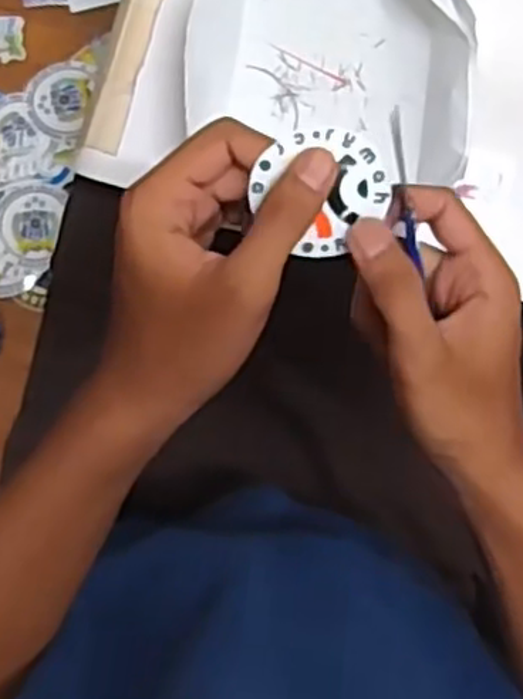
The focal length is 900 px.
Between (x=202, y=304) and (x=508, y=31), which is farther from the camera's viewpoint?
(x=508, y=31)

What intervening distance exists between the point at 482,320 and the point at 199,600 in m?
0.179

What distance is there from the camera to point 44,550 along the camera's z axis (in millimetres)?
387

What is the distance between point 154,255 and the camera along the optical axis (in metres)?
0.361

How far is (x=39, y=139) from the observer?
709mm

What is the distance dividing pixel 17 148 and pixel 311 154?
0.420 metres

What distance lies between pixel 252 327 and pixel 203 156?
7.3 centimetres

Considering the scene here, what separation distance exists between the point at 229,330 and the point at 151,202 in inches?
2.39

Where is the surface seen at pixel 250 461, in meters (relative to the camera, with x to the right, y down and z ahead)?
(-0.006, 0.080, 0.700)

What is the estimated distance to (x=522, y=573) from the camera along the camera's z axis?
395 mm

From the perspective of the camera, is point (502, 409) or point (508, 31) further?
point (508, 31)

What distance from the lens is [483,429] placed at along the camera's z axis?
0.377 meters

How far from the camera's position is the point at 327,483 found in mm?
704

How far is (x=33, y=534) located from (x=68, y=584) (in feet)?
0.112

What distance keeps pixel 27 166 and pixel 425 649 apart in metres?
0.470

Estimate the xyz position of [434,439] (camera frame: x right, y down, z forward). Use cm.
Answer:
(7.2, 3.6, 37.8)

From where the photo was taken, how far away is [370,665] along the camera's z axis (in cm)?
41.6

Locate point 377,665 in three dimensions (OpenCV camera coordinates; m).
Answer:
(0.052, 0.136, 0.417)

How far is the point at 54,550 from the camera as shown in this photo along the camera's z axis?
0.390 m

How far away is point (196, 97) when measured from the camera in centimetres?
53.2
